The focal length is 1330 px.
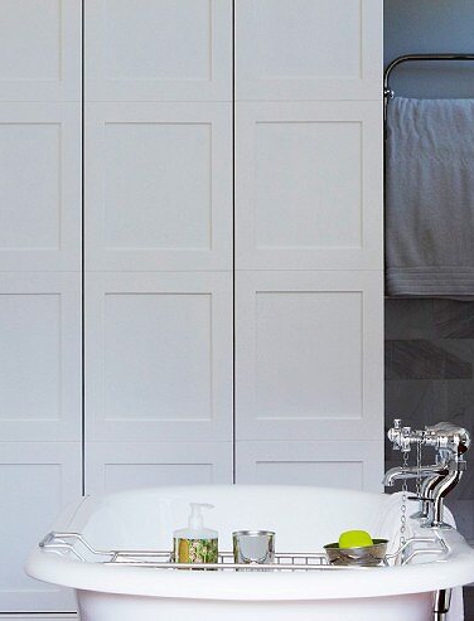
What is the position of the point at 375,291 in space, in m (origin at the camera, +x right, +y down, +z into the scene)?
(0.42, -0.06, 4.05)

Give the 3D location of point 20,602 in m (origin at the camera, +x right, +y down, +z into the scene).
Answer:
(-0.65, 0.89, 4.03)

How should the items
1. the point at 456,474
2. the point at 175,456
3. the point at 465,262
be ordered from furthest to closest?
the point at 465,262, the point at 175,456, the point at 456,474

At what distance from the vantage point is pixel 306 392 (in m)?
4.04

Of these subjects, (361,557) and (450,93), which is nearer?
(361,557)

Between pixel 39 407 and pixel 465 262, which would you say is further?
pixel 465 262

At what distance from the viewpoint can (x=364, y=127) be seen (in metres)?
4.05

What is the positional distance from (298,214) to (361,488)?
0.85 metres

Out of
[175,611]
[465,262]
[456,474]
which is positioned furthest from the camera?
[465,262]

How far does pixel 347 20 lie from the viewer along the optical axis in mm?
4070

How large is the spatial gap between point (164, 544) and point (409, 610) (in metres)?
0.98

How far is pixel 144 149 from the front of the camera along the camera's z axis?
406cm

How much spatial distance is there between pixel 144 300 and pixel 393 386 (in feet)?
4.91

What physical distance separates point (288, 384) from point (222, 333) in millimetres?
254

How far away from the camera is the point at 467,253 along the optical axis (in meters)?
4.94

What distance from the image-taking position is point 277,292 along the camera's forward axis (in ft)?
13.3

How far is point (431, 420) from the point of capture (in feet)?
17.1

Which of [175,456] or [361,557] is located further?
[175,456]

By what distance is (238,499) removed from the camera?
3234 millimetres

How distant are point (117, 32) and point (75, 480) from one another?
1369 mm

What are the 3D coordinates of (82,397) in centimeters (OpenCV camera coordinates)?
(-47, 26, 403)

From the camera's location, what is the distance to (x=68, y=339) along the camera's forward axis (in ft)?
13.2

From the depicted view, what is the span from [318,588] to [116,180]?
2135mm
